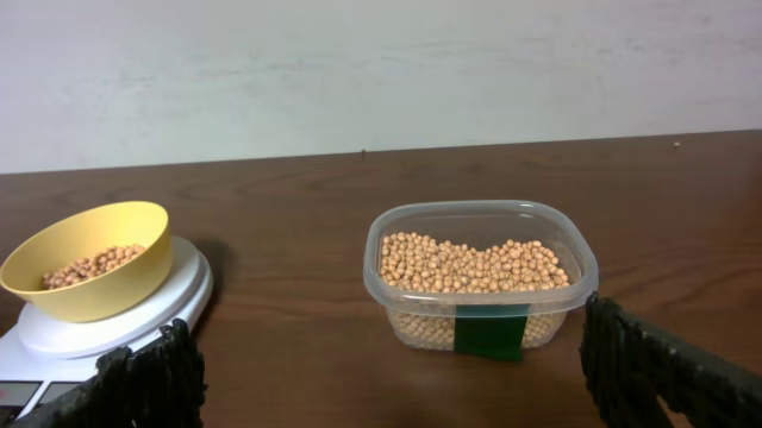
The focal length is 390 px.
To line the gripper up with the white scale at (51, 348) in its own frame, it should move 10 in left and 6 in down.
